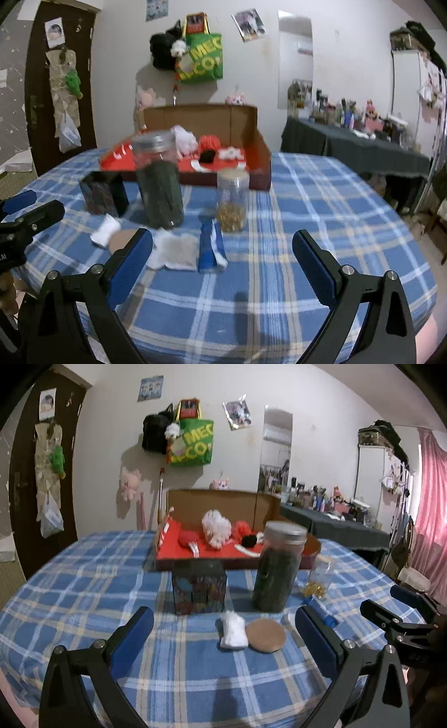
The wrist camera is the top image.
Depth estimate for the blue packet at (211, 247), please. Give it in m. 0.195
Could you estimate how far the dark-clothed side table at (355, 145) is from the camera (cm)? 73.7
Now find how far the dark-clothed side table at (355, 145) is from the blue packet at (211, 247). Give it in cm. 91.4
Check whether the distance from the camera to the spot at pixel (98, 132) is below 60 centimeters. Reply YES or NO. NO
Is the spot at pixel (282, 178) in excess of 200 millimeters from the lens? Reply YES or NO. YES
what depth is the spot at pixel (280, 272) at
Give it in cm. 17.6
